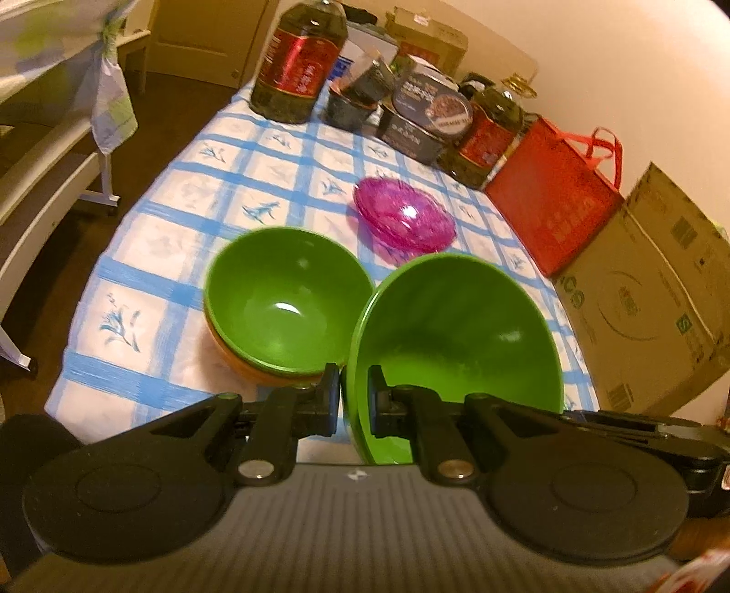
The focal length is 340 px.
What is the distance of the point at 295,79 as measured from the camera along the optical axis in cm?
62.2

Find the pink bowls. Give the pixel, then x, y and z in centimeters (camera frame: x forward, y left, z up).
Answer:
(406, 219), at (60.4, -9.3, 12.6)

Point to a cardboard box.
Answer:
[648,292]

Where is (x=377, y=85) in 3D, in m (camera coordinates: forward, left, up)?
(0.687, -0.051, 0.471)

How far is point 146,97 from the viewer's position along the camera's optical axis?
139.3cm

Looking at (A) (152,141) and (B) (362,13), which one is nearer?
(A) (152,141)

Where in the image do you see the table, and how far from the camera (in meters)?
[182, 255], 0.370 meters

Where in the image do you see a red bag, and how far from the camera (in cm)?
[551,205], 72.8 cm

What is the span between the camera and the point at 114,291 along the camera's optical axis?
0.981 feet

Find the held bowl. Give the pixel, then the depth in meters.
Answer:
(461, 319), 0.216 meters

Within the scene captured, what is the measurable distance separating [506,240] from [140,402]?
798 mm

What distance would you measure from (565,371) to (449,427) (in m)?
0.613

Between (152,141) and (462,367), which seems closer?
(462,367)

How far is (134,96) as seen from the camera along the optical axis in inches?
53.39

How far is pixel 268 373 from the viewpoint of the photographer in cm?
24.9

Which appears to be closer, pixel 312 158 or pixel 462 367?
pixel 462 367

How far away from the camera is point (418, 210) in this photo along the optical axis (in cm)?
61.5

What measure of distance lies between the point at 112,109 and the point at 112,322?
2.424 feet

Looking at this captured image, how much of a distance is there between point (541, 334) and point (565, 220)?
0.663 metres

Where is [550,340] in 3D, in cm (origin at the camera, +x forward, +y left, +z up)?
(19.1, -12.5, -3.3)

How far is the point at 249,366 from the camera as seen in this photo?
250 mm

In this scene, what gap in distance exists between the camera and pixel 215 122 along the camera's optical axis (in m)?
0.594

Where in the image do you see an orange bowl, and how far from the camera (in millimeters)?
(246, 364), 250 millimeters
